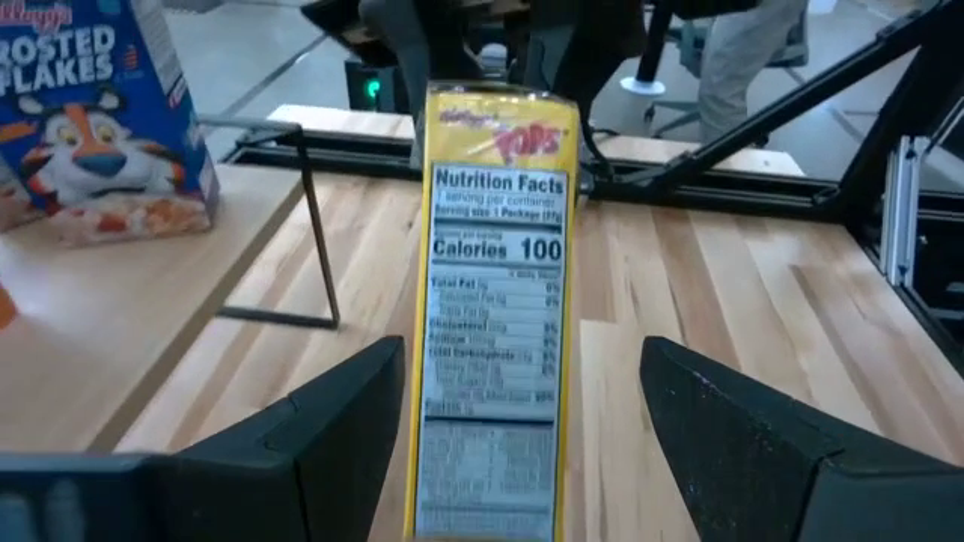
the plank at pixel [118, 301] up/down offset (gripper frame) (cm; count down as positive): 3
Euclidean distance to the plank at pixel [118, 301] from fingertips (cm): 21
